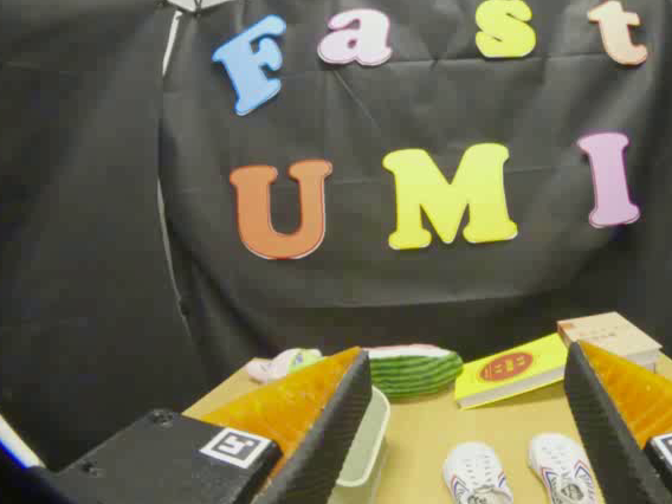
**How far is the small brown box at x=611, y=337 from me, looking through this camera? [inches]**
The depth is 26.4 inches.

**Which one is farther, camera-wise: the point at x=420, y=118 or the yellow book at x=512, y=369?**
The point at x=420, y=118, by depth.

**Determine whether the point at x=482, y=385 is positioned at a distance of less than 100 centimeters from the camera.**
Yes.

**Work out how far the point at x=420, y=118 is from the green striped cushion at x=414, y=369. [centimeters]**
It comes to 75.6 centimeters.

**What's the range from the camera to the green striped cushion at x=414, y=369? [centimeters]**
That's 79.4 centimeters.

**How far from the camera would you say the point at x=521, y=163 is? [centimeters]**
I'd estimate 91.5 centimeters.

